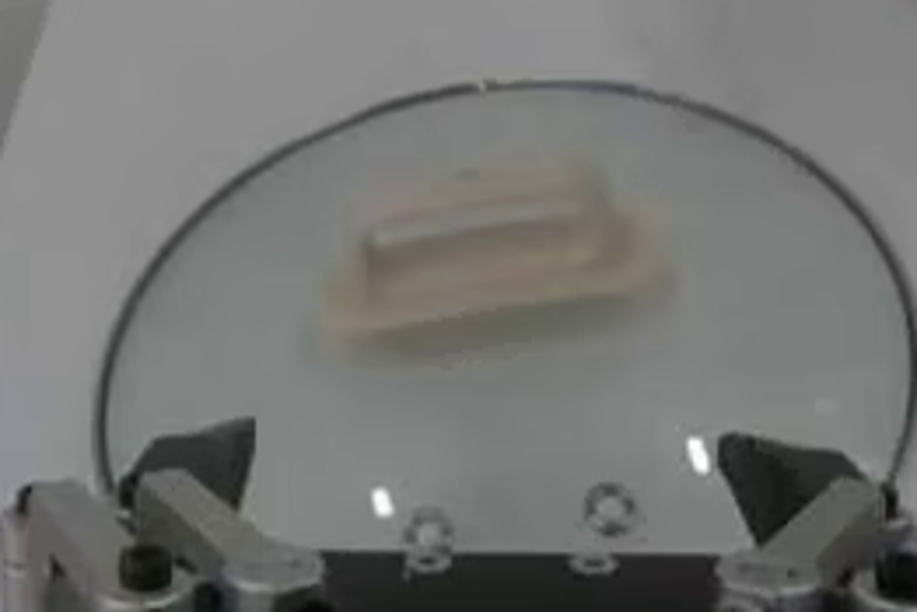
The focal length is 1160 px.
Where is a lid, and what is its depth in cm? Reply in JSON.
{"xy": [537, 281], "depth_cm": 37.6}
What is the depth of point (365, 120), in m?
0.506
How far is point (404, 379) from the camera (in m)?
0.393
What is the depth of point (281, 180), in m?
0.486
